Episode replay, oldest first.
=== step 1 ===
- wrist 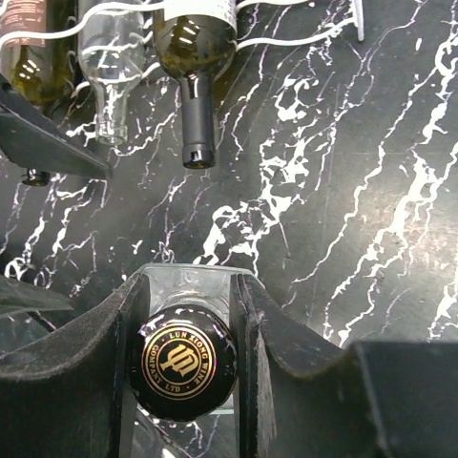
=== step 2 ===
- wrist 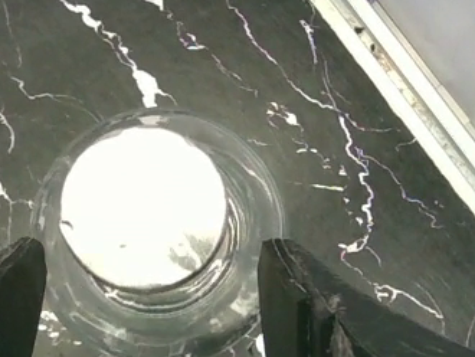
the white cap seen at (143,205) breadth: 31 millimetres.
